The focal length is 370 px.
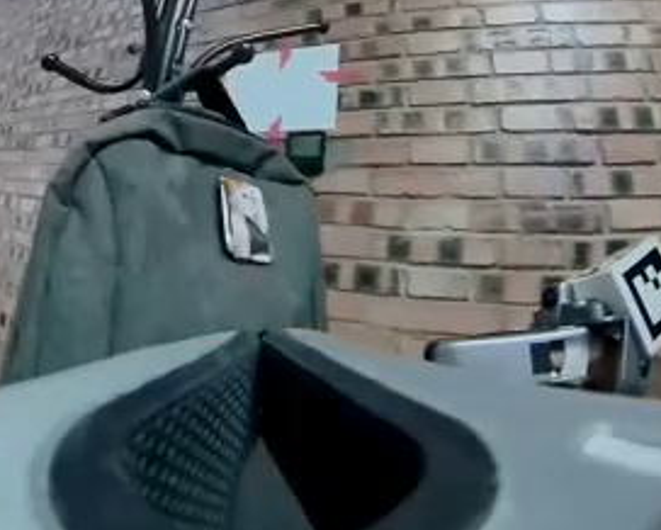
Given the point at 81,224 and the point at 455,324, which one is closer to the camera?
the point at 81,224

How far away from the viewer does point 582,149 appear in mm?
615

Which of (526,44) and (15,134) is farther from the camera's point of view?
(15,134)

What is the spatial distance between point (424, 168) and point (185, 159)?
1.768 feet

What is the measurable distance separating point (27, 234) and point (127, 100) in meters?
0.613

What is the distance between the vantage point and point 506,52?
64.2 centimetres

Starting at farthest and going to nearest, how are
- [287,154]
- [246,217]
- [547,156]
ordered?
[287,154], [547,156], [246,217]

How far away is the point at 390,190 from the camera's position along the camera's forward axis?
0.703 metres

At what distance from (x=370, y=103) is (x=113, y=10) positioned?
1063mm

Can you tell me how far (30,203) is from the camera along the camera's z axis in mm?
1025

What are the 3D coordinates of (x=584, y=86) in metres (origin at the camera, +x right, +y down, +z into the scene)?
(0.513, -0.313, 0.607)

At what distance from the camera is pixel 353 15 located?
72.1cm

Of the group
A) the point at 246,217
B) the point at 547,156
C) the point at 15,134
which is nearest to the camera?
the point at 246,217

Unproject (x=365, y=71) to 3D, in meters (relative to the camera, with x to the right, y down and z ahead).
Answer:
(0.087, -0.406, 0.714)

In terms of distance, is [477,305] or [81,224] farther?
[477,305]

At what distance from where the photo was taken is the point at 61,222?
17.0 cm

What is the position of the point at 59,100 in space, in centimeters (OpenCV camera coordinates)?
(-98.3, -55.4, 101.0)

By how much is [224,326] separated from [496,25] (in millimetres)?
793

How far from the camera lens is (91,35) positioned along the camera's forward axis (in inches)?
38.70

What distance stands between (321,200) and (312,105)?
0.215 m

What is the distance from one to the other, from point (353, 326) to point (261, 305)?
1.551 feet

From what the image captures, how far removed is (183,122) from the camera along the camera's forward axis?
24.0cm

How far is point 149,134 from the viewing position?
213 mm
